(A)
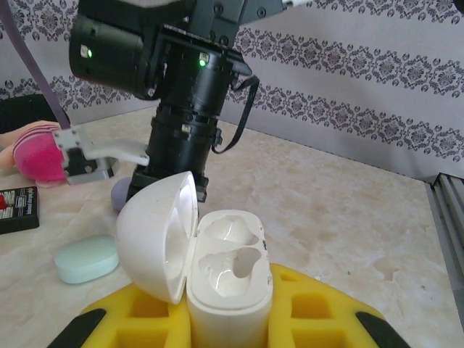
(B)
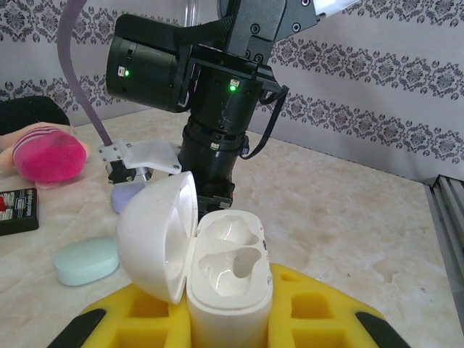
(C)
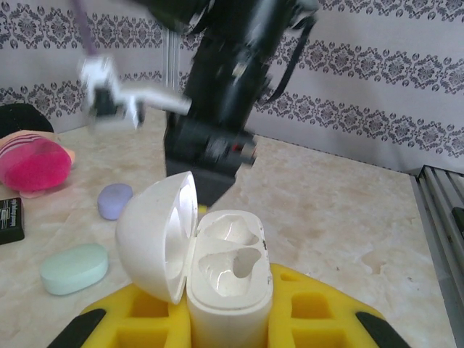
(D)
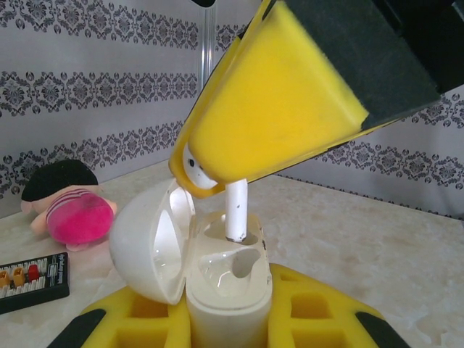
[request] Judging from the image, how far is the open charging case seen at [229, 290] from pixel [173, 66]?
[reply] My estimate is 30.9 in.
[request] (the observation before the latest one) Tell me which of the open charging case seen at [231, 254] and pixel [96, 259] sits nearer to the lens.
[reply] The open charging case seen at [231, 254] is closest.
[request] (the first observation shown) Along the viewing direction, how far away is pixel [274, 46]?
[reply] Maybe 29.1 in.
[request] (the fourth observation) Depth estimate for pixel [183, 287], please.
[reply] The camera is 2.6 in from pixel [183, 287].
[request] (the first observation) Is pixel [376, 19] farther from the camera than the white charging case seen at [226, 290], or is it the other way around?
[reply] That's pixel [376, 19].
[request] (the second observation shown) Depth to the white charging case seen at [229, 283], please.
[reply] The white charging case seen at [229, 283] sits about 2.8 in away.
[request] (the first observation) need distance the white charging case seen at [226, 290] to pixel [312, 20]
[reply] Best guess: 29.7 in.
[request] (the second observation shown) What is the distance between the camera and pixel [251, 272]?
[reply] Looks like 2.9 in.
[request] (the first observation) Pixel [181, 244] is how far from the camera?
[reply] That's 2.9 in.
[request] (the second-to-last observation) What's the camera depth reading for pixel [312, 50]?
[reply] 27.2 in, roughly.
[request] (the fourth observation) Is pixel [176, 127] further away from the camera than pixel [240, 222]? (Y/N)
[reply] Y.
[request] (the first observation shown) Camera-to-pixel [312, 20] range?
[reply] 26.6 in or so.
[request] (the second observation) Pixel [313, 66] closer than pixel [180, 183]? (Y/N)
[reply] N.
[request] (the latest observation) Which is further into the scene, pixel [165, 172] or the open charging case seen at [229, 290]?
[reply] It's pixel [165, 172].
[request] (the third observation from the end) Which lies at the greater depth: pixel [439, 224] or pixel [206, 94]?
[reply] Pixel [439, 224] is more distant.
